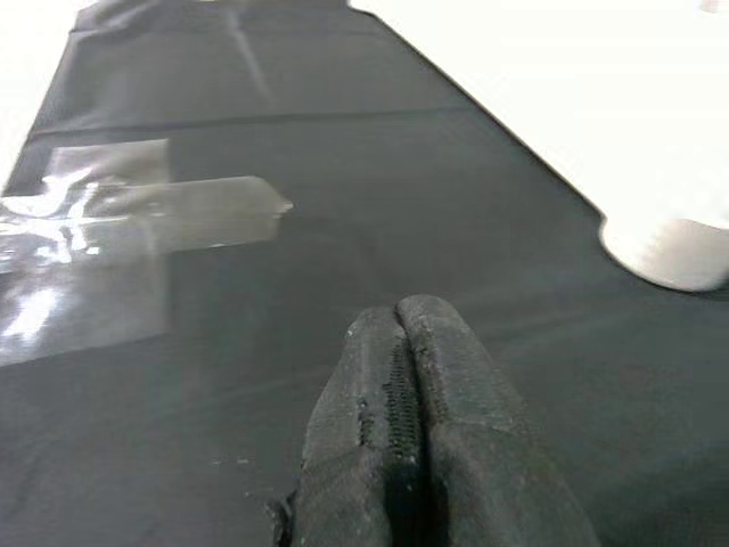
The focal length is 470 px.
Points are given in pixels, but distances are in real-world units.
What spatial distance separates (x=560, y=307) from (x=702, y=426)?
80 millimetres

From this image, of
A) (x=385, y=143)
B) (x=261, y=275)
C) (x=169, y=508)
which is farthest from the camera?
(x=385, y=143)

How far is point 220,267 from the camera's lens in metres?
0.250

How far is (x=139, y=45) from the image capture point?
1.496 ft

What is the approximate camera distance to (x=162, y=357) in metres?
0.208

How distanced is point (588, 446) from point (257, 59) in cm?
43.6

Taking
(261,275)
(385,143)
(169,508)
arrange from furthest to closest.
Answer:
1. (385,143)
2. (261,275)
3. (169,508)

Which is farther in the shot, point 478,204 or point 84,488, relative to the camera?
point 478,204

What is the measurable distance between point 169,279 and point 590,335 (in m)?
0.219

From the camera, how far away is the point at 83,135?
1.087 ft

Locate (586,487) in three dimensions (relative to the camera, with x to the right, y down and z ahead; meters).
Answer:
(0.086, 0.085, 0.181)

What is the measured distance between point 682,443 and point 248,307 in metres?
0.206

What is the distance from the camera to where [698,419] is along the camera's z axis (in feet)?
0.673

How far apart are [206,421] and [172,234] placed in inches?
4.77

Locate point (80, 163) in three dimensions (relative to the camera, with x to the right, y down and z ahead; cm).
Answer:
(-19.1, -7.2, 30.5)

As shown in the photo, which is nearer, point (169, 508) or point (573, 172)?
point (169, 508)

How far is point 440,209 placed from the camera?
0.303 metres

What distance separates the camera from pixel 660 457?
7.53 inches

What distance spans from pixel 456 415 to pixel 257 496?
0.135 m

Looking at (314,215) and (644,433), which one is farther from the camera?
(314,215)

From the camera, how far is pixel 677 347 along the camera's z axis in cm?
23.2

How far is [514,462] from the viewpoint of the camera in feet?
0.187

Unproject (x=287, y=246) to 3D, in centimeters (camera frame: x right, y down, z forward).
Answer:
(-4.6, -1.5, 26.6)
